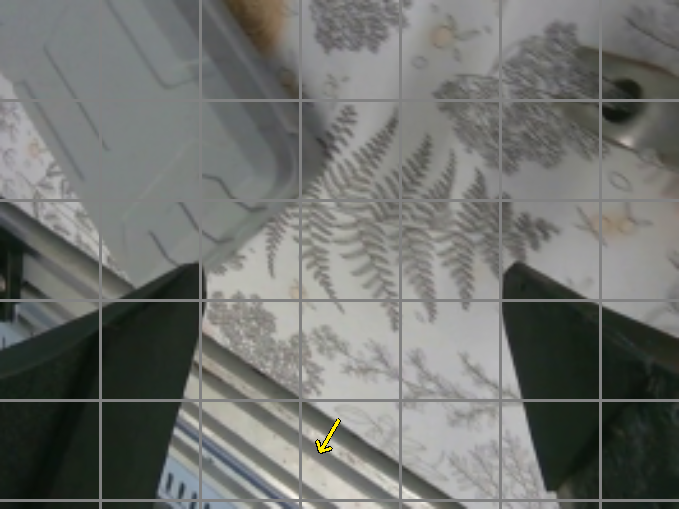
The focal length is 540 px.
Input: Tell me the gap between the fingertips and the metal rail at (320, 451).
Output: 0.18 m
